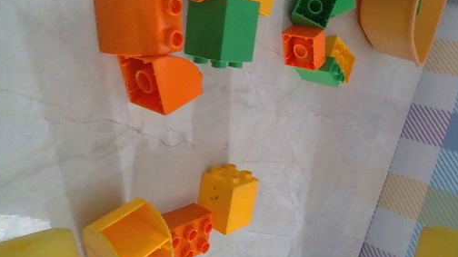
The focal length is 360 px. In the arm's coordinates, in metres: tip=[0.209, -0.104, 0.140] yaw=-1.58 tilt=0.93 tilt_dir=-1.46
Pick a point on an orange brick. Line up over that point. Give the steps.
Orange brick: at (189, 232)
Spot straight below the gripper: (26, 132)
Offset right in the picture ~ 0.075 m
Offset up in the picture ~ -0.094 m
Picture right, in the arm's axes = (cos(yaw), sin(yaw)) = (cos(-1.58), sin(-1.58)) = (-0.009, -1.000)
Picture up, in the arm's axes = (-sin(yaw), cos(yaw)) = (1.000, -0.009)
Move = offset right * picture right + offset up * picture up = 0.075 * (-0.009, -1.000) + (-0.094) * (1.000, -0.009) = (-0.095, -0.074) m
Goal = tip + move = (0.209, -0.104) + (-0.095, -0.074) = (0.114, -0.178) m
Length of the move = sqrt((-0.095)**2 + (-0.074)**2) = 0.120 m
Already lined up (within 0.02 m)? 0.120 >= 0.02, so no
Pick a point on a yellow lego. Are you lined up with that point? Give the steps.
Yellow lego: at (231, 196)
Spot straight below the gripper: (26, 132)
Offset right in the picture ~ 0.109 m
Offset up in the picture ~ -0.081 m
Picture right, in the arm's axes = (cos(yaw), sin(yaw)) = (cos(-1.58), sin(-1.58)) = (-0.009, -1.000)
Picture up, in the arm's axes = (-sin(yaw), cos(yaw)) = (1.000, -0.009)
Move = offset right * picture right + offset up * picture up = 0.109 * (-0.009, -1.000) + (-0.081) * (1.000, -0.009) = (-0.082, -0.108) m
Goal = tip + move = (0.209, -0.104) + (-0.082, -0.108) = (0.127, -0.212) m
Length of the move = sqrt((-0.082)**2 + (-0.108)**2) = 0.136 m
Lined up (within 0.02 m)? 0.136 >= 0.02, so no
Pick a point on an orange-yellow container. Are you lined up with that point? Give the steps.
Orange-yellow container: at (411, 18)
Spot straight below the gripper: (26, 132)
Offset right in the picture ~ 0.355 m
Offset up in the picture ~ 0.026 m
Picture right, in the arm's axes = (cos(yaw), sin(yaw)) = (cos(-1.58), sin(-1.58)) = (-0.009, -1.000)
Picture up, in the arm's axes = (-sin(yaw), cos(yaw)) = (1.000, -0.009)
Move = offset right * picture right + offset up * picture up = 0.355 * (-0.009, -1.000) + 0.026 * (1.000, -0.009) = (0.023, -0.355) m
Goal = tip + move = (0.209, -0.104) + (0.023, -0.355) = (0.232, -0.459) m
Length of the move = sqrt(0.023**2 + (-0.355)**2) = 0.356 m
Lined up (within 0.02 m)? 0.356 >= 0.02, so no
